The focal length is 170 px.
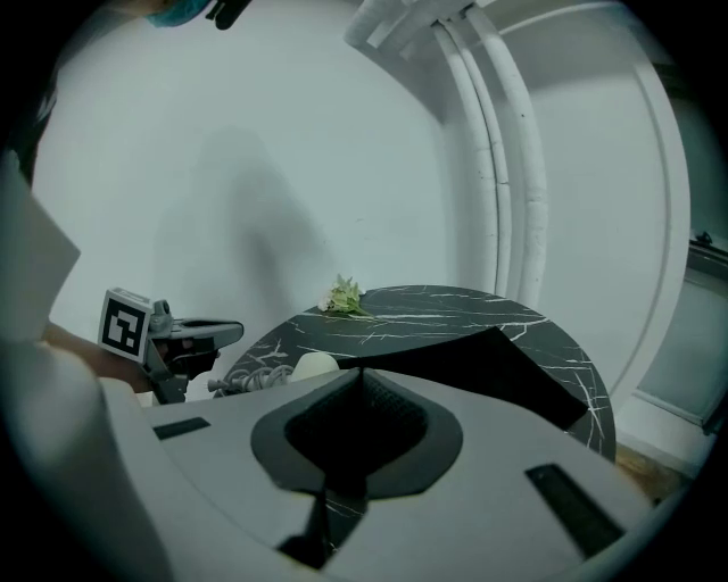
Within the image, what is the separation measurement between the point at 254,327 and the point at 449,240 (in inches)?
40.07

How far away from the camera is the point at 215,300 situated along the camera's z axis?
1.509 ft

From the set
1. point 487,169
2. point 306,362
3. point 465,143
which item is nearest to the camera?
point 306,362

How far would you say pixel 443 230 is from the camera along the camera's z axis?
84.5 centimetres

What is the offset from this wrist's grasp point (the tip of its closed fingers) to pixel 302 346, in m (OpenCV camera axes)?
(-0.149, 0.090, 0.301)

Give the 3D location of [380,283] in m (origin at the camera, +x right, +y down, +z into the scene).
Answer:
(0.072, -0.026, 0.742)

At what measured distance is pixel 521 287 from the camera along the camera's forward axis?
524mm

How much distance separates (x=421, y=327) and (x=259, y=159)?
2.348 feet

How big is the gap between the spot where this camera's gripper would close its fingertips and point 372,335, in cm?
30.9

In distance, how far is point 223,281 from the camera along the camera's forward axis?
0.467 meters

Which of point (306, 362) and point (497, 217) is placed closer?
point (306, 362)

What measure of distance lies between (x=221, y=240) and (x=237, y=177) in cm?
21.0

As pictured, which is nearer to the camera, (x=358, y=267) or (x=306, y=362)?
(x=306, y=362)

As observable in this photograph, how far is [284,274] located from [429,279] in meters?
0.688

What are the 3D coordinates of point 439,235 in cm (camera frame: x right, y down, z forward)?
(40.0, -28.4, 84.2)

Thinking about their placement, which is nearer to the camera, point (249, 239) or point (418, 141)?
point (249, 239)

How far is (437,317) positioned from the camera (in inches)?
16.97

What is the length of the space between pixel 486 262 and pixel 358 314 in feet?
1.849

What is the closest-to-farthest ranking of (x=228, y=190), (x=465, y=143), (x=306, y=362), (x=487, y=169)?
1. (x=306, y=362)
2. (x=228, y=190)
3. (x=487, y=169)
4. (x=465, y=143)

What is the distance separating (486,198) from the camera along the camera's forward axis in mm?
535

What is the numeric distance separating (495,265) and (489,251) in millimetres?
61

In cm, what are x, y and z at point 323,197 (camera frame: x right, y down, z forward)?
(-14.5, -33.4, 56.9)

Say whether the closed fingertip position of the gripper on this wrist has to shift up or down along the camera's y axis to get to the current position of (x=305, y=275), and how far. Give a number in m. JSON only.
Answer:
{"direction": "up", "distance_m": 0.103}

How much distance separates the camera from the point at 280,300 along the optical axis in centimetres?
57.1

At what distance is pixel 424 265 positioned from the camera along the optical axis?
83.4cm

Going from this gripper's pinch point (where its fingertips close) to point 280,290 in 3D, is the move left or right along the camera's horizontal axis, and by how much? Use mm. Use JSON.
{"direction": "left", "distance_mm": 285}

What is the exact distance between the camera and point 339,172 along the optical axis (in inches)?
22.44
